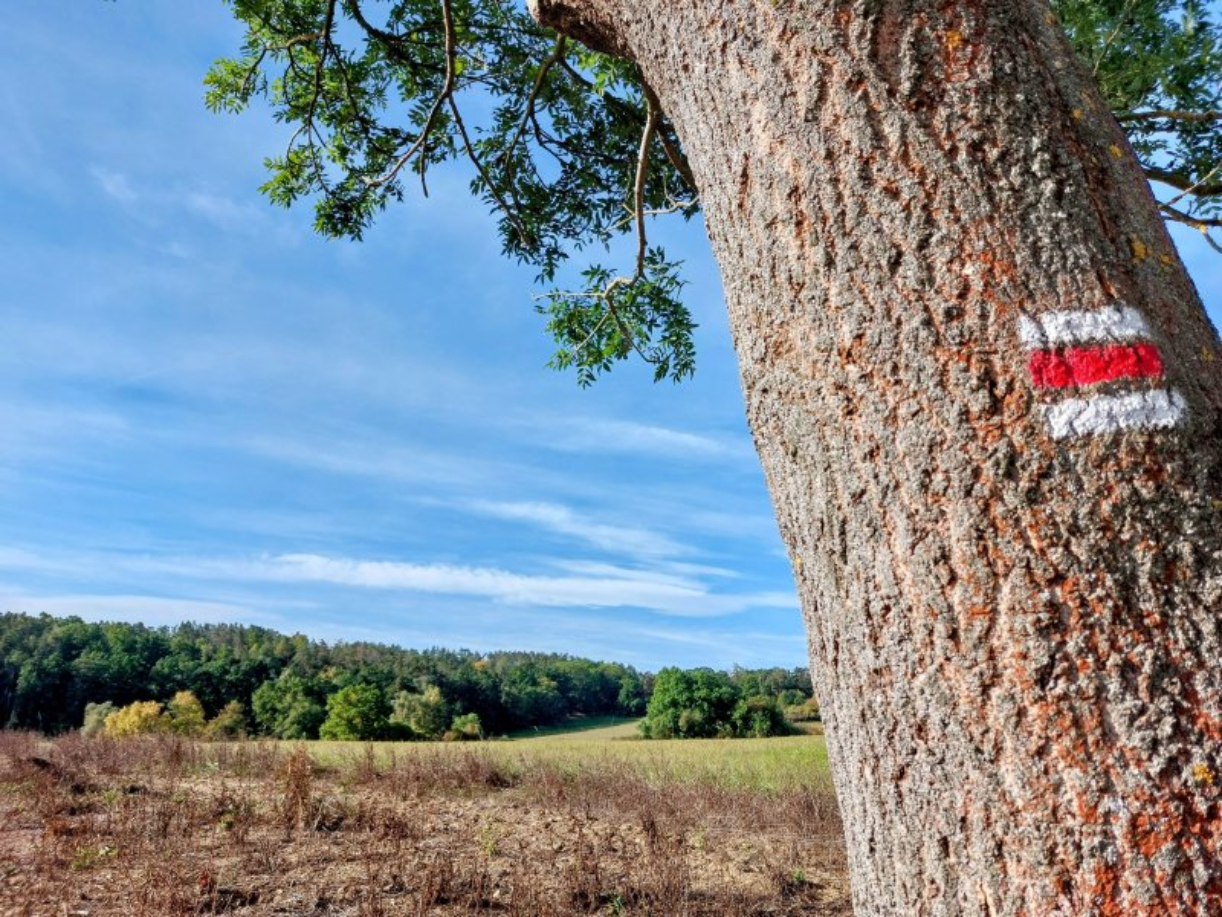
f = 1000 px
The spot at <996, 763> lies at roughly twenty-six inches from the camera.
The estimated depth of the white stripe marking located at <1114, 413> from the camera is twenty-seven inches.
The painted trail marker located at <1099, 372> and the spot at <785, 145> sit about eleven inches from each other.
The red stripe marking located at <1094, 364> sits twenty-seven inches from the camera.
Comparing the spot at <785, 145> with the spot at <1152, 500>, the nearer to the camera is the spot at <1152, 500>.
